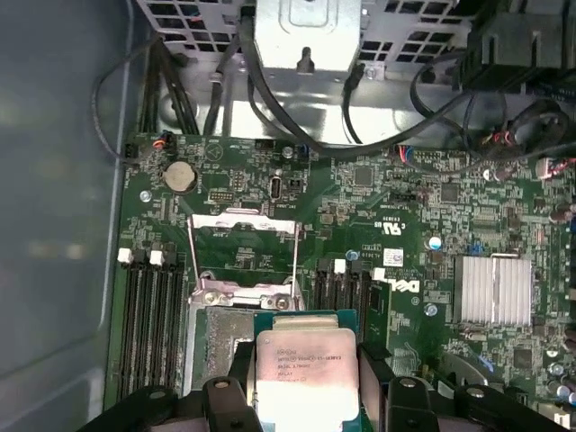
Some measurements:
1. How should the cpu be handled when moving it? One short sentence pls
Grip it by its edges and keep off the contacts on its underside.
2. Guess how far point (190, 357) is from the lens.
23.3 centimeters
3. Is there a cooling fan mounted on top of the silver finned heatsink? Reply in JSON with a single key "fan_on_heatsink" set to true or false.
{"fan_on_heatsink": false}
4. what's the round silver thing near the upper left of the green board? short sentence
It's a coin cell battery.
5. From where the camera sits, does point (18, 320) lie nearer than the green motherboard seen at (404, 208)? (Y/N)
Y
